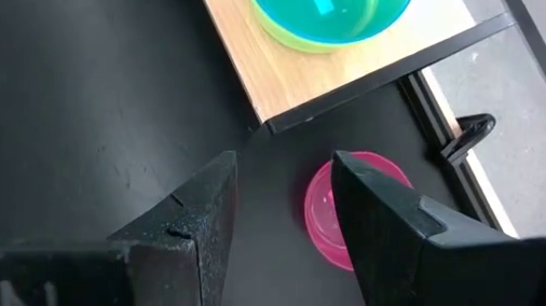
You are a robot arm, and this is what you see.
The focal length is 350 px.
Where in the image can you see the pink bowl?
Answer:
(322, 214)
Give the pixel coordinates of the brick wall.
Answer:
I can't tell, because I don't see any brick wall.
